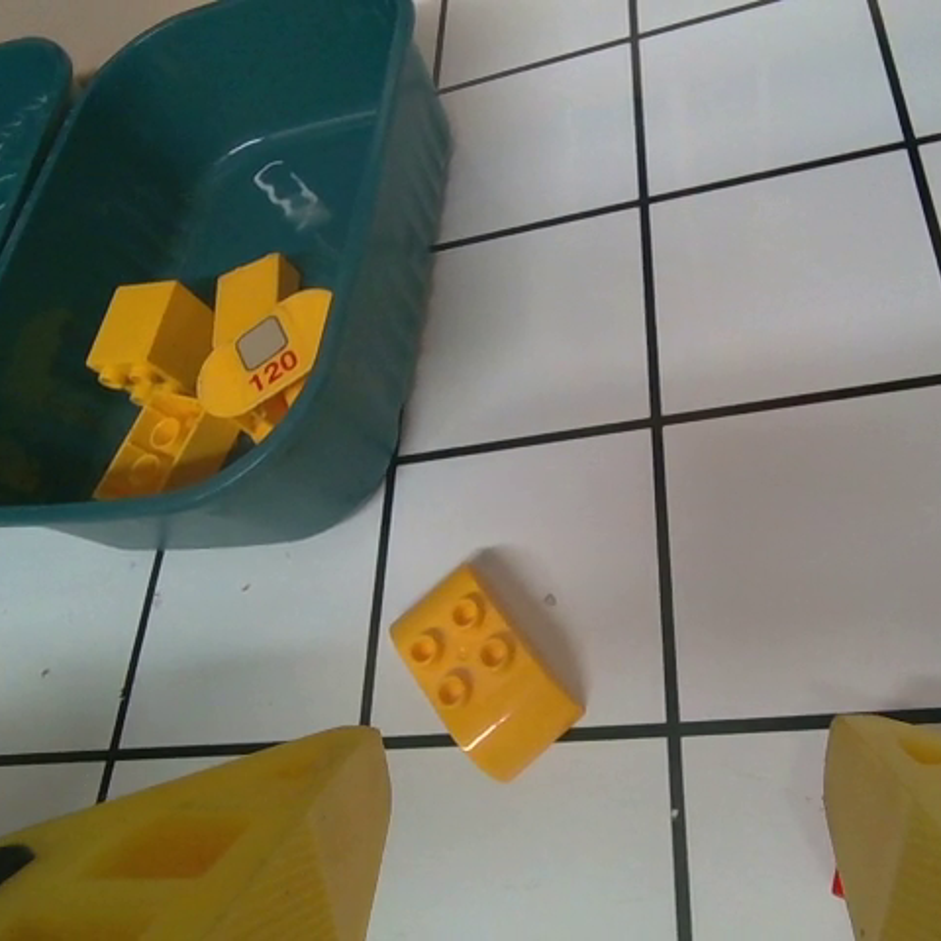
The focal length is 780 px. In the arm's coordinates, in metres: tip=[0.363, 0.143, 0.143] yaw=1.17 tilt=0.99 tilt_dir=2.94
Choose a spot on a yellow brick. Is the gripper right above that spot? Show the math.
Yellow brick: at (487, 671)
Where the gripper would land: (743, 837)
Gap right in the picture ≈ -0.065 m
Gap up in the picture ≈ 0.044 m
Picture right, in the arm's axes = (cos(yaw), sin(yaw)) = (cos(1.17), sin(1.17)) = (0.390, 0.921)
Picture up, in the arm's axes = (-sin(yaw), cos(yaw)) = (-0.921, 0.390)
Move = gap right × picture right + gap up × picture up = -0.065 × (0.390, 0.921) + 0.044 × (-0.921, 0.390) = (-0.066, -0.043) m
Goal = tip + move = (0.363, 0.143) + (-0.066, -0.043) = (0.297, 0.100) m
Length of the move = √((-0.066)² + (-0.043)²) = 0.079 m
Lined up (within 0.02 m)? 0.079 ≥ 0.02, so no
